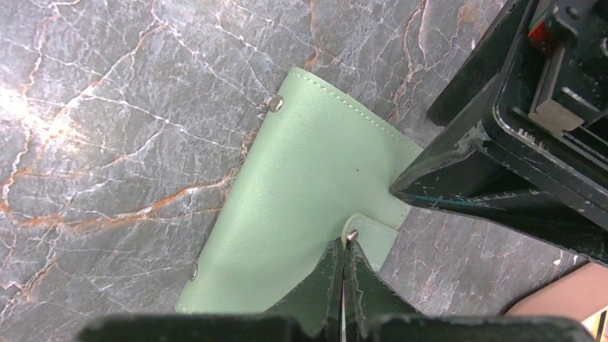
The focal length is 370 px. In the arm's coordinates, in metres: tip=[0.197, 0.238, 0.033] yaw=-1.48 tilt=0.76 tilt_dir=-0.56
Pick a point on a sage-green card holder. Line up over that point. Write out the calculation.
Sage-green card holder: pixel (327, 158)
Where the gripper would land: (327, 235)
Error right in the image ≈ 0.001 m
Error up in the image ≈ 0.032 m
Image right, in the arm's axes = (cos(yaw), sin(yaw)) = (cos(-1.48), sin(-1.48)) = (0.091, -0.996)
Image up, in the arm's axes = (-sin(yaw), cos(yaw)) = (0.996, 0.091)
Move = error right · image right + error up · image up = 0.001 · (0.091, -0.996) + 0.032 · (0.996, 0.091) = (0.032, 0.002) m
Target = tip + move = (0.197, 0.238) + (0.032, 0.002) = (0.229, 0.240) m
Length of the move = √(0.032² + 0.002²) = 0.032 m
Lined up already (within 0.02 m)? 0.032 ≥ 0.02, so no
